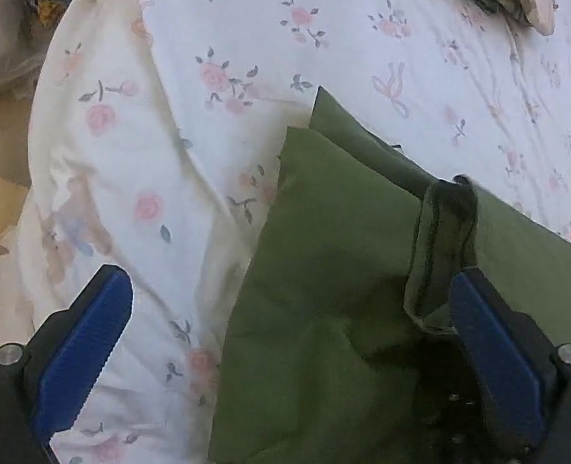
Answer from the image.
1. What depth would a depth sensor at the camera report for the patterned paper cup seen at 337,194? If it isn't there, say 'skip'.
skip
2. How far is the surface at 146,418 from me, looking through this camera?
20.9 cm
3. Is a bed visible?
Yes
